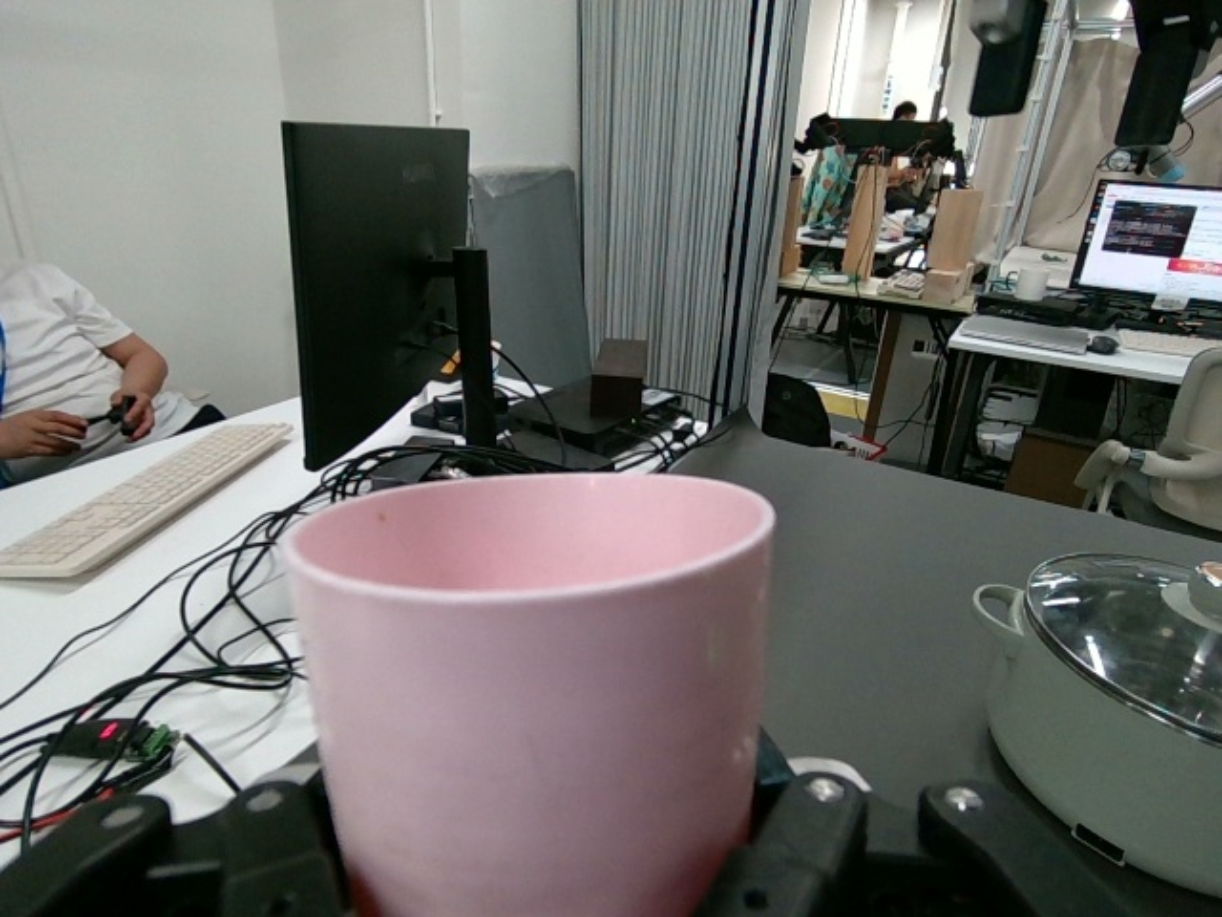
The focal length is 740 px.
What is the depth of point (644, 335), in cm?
258.5
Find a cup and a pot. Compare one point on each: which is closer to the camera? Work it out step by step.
Cup: pixel (531, 644), depth ≈ 8.6 cm
Pot: pixel (1104, 688), depth ≈ 49.2 cm
Comparison: 8.6 < 49.2
Closer: cup
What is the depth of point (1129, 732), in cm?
48.0
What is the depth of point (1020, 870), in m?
0.09
